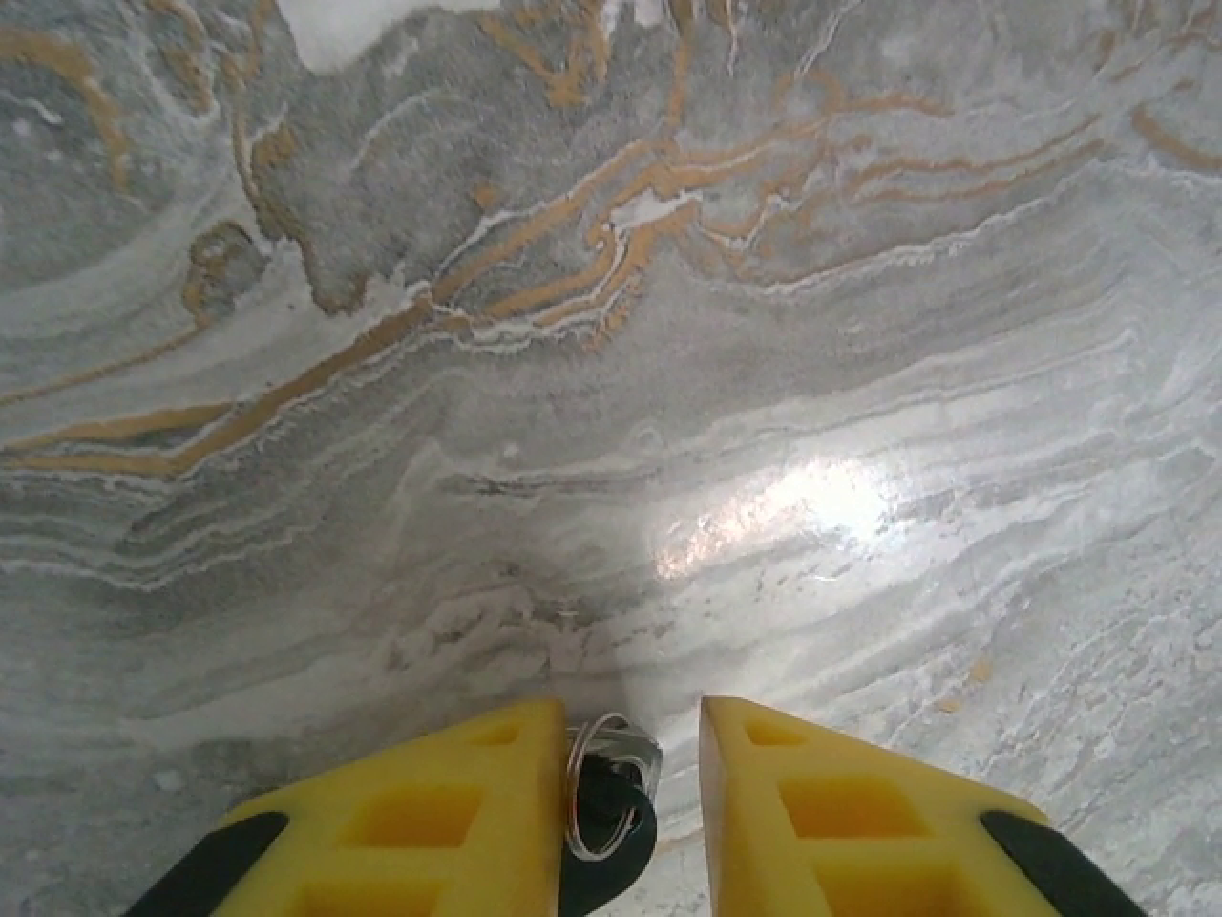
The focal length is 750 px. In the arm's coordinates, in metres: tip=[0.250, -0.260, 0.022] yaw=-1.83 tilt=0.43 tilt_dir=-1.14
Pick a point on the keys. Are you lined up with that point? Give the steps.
Keys: pixel (608, 831)
Where the gripper would land: (625, 733)
Offset right in the image: about -0.005 m
Offset up in the image: about -0.010 m
Image right, in the arm's axes = (cos(yaw), sin(yaw)) = (cos(-1.83), sin(-1.83)) = (-0.256, -0.967)
Image up, in the arm's axes = (-sin(yaw), cos(yaw)) = (0.967, -0.256)
Move = offset right * image right + offset up * image up = -0.005 * (-0.256, -0.967) + (-0.010) * (0.967, -0.256) = (-0.008, 0.007) m
New position = tip + move = (0.250, -0.260) + (-0.008, 0.007) = (0.242, -0.253) m
Length of the move = sqrt((-0.008)^2 + 0.007^2) = 0.011 m
Lined up (within 0.02 m)? 0.011 < 0.02, so yes
